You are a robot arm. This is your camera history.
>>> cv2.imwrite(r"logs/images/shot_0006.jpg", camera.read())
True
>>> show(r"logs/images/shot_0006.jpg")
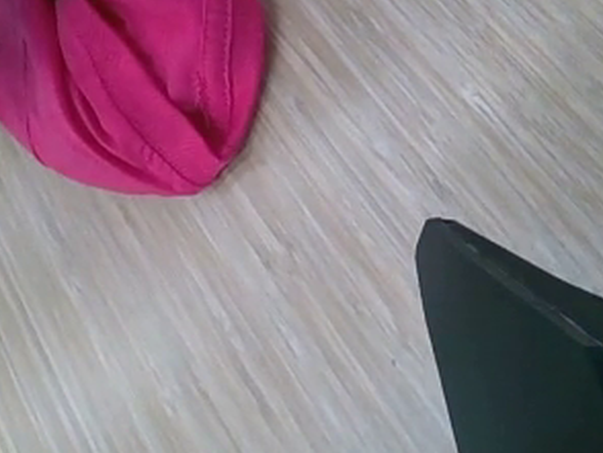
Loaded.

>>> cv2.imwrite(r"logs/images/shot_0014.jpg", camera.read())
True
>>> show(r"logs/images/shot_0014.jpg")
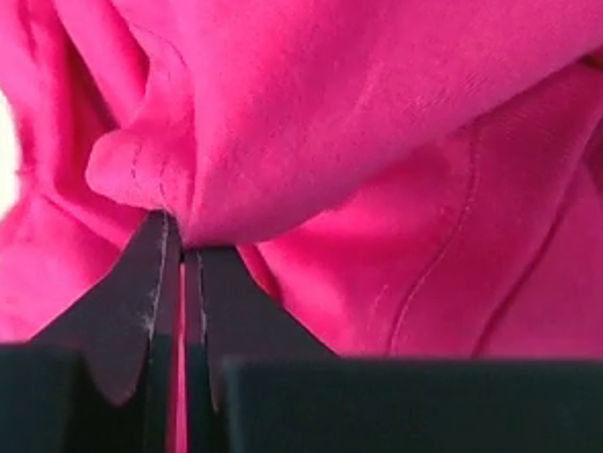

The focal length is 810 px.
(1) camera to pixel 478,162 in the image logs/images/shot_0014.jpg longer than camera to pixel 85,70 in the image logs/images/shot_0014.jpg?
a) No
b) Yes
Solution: a)
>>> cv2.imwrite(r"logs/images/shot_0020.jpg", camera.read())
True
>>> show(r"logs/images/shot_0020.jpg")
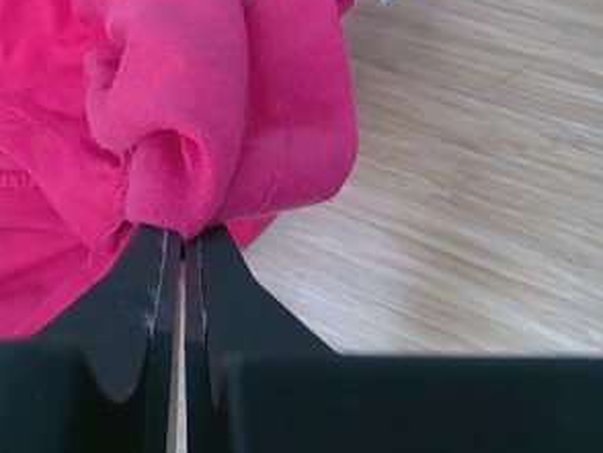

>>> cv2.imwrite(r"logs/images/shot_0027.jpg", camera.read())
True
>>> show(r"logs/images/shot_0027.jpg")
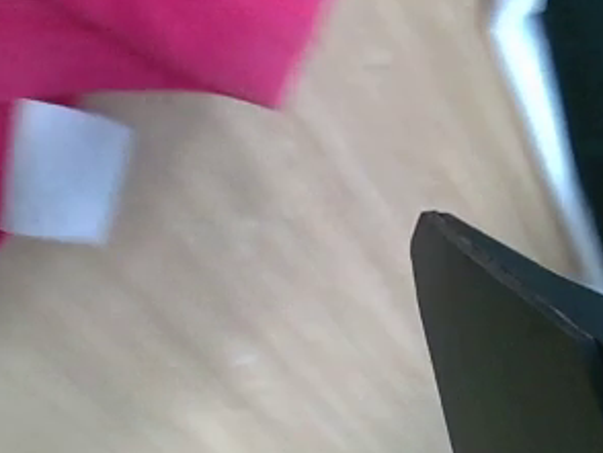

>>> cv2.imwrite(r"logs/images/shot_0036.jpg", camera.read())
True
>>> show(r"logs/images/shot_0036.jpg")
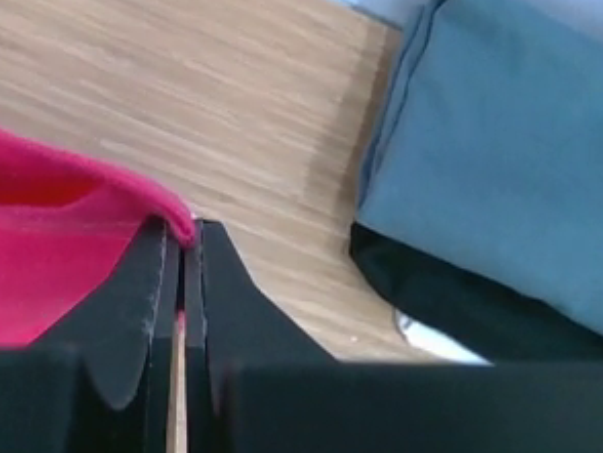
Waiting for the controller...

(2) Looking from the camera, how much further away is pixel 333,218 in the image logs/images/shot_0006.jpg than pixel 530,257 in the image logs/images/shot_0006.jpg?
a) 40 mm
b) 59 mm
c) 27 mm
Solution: a)
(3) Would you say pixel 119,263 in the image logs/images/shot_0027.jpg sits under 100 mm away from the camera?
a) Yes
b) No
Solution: b)
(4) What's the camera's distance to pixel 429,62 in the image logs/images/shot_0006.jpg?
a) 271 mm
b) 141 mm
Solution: a)
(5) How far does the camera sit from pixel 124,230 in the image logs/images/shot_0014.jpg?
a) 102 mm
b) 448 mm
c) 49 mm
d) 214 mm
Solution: d)
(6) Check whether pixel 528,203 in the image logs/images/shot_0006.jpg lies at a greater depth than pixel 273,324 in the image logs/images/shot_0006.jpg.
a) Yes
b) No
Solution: b)
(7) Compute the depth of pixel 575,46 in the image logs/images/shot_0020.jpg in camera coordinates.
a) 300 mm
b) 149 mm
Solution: a)
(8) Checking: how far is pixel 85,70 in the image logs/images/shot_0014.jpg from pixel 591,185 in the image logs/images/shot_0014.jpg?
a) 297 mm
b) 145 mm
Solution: b)
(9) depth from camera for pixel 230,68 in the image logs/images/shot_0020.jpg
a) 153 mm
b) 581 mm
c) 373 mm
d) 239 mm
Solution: a)
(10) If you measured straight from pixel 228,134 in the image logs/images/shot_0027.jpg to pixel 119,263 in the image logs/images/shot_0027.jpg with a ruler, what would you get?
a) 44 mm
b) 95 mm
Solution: a)
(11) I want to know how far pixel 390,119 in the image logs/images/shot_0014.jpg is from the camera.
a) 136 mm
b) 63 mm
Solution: a)
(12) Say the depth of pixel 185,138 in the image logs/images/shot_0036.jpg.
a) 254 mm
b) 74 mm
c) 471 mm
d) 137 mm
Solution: c)
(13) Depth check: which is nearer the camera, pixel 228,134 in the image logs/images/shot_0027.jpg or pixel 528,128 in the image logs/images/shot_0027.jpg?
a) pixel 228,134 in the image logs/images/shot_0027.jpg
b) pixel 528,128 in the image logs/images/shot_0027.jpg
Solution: a)
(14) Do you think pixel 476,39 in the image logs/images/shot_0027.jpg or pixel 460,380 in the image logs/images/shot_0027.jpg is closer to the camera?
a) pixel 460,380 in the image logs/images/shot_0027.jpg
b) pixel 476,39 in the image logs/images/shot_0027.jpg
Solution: a)
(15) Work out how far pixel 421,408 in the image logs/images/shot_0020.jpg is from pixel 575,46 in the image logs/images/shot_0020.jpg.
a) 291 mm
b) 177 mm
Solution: a)
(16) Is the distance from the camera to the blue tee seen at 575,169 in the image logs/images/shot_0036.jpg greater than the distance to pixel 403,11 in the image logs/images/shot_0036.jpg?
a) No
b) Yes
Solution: a)
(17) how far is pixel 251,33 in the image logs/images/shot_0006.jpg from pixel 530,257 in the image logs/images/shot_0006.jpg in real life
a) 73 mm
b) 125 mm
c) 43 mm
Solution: b)
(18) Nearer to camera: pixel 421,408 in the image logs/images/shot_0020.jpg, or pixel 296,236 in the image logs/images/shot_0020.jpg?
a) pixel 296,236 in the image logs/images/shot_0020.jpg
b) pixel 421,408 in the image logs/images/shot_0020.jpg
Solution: b)
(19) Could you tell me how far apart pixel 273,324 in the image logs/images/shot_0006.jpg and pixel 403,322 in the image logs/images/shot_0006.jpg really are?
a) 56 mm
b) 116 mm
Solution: a)
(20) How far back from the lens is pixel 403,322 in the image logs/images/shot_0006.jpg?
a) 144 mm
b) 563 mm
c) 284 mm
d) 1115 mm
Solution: c)
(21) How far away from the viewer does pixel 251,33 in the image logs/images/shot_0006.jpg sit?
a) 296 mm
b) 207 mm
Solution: a)
